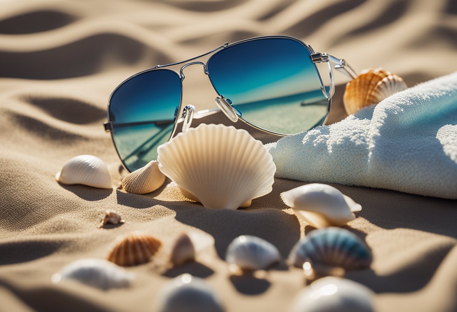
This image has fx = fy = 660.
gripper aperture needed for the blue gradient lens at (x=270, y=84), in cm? around 5.6 cm
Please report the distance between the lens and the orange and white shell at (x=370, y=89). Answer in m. around 0.388 m
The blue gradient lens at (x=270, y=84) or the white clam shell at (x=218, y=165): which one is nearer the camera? the white clam shell
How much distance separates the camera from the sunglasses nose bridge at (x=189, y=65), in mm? around 403 mm
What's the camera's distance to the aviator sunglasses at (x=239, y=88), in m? around 0.391 m
